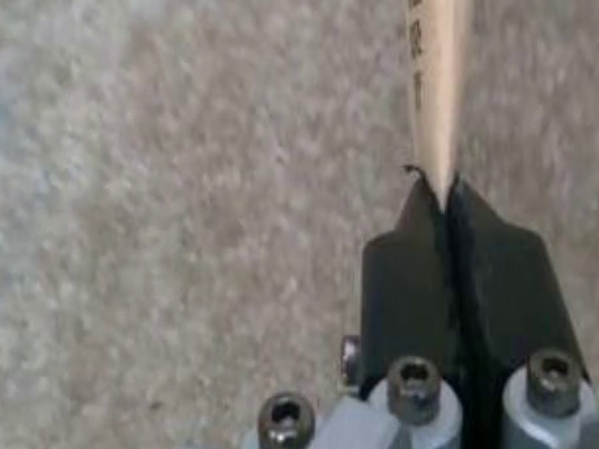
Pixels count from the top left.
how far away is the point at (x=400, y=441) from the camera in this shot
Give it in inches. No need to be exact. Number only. 3
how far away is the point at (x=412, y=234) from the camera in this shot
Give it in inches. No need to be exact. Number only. 5
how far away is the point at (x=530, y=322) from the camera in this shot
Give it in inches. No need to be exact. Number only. 4
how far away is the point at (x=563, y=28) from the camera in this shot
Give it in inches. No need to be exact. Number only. 5
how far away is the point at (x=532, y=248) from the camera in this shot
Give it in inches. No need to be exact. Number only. 4
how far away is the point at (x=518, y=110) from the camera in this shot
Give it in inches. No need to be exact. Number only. 5
